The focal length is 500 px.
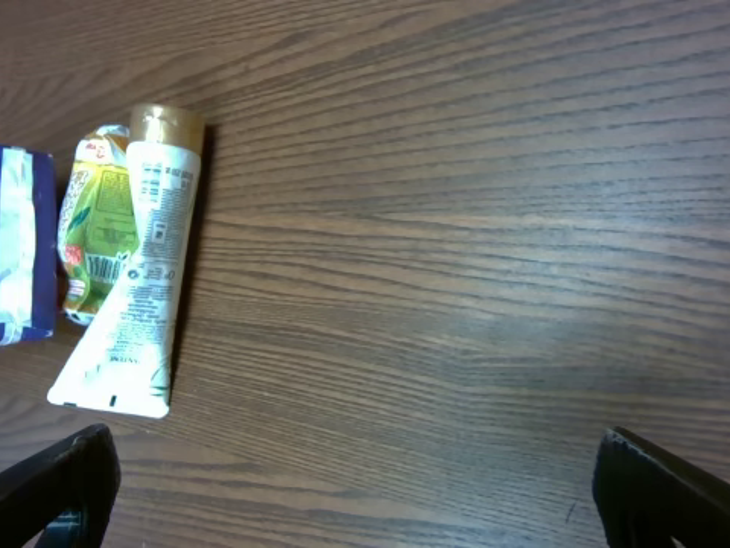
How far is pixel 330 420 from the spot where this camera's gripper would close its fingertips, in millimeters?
213

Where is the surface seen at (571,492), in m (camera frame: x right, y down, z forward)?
(0.102, 0.108, 0.245)

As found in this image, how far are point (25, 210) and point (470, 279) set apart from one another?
298 mm

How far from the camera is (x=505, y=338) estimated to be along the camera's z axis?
0.856 ft

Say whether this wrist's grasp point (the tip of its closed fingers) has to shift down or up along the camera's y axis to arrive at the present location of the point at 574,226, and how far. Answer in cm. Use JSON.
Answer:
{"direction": "up", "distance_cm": 5.8}

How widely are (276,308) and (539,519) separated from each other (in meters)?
0.191

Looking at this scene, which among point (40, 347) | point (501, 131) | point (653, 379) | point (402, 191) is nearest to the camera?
point (653, 379)

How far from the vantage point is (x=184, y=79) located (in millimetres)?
360

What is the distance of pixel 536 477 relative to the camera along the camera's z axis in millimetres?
252

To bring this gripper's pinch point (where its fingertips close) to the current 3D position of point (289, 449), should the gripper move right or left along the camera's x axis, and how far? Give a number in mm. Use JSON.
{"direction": "left", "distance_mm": 45}

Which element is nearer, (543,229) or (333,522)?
(543,229)

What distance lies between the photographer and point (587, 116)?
249 millimetres

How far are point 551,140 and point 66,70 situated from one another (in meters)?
0.404

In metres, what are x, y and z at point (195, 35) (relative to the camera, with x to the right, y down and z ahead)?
(-0.125, -0.175, 0.358)

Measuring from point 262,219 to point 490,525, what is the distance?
0.225 meters

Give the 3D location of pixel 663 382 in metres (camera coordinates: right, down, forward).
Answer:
(0.139, 0.051, 0.231)

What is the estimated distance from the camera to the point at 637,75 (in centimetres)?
24.0

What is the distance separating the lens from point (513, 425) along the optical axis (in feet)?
0.845

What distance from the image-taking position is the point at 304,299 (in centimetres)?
31.1

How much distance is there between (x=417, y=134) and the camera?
28.5cm

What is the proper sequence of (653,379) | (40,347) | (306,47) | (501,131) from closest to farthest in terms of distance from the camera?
(653,379)
(501,131)
(306,47)
(40,347)

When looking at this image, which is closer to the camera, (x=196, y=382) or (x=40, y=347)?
(x=196, y=382)

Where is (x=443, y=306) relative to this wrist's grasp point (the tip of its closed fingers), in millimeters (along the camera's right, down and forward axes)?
(46, -16, 180)

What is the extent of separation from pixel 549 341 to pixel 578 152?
0.316 ft

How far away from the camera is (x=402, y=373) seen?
0.930 ft

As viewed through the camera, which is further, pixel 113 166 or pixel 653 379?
pixel 113 166

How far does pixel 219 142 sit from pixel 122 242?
101 millimetres
